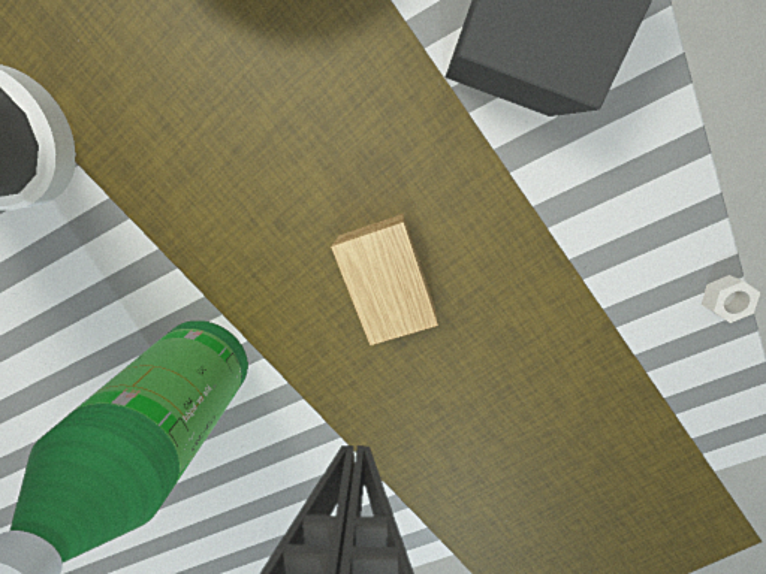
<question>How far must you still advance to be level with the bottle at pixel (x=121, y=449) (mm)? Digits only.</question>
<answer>73</answer>
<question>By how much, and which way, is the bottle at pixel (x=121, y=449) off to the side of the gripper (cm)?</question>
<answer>left: 12.0</answer>
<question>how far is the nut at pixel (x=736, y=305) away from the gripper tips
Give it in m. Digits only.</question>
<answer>0.308</answer>
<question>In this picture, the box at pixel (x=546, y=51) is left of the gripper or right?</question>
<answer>right</answer>
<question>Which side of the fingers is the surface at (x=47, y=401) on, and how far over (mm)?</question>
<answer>left: 279</answer>
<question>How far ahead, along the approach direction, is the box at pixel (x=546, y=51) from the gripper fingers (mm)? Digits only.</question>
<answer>121</answer>
